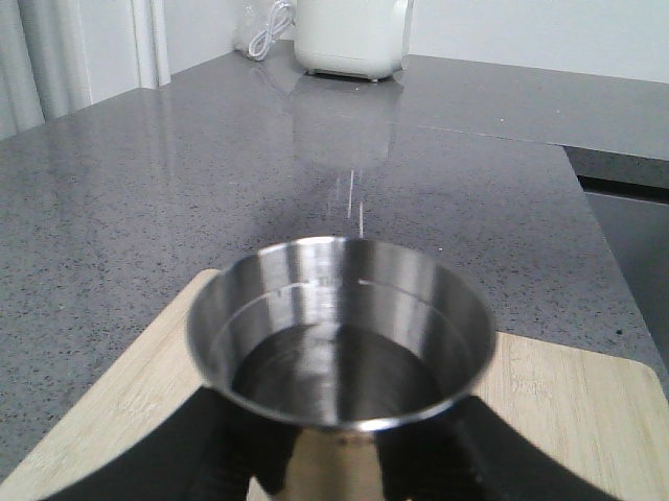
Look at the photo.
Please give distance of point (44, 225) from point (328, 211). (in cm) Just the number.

23

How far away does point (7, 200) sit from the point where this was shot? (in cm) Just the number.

45

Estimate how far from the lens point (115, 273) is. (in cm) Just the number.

36

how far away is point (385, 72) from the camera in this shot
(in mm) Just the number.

942

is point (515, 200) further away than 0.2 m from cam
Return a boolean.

true

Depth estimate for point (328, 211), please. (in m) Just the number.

0.48

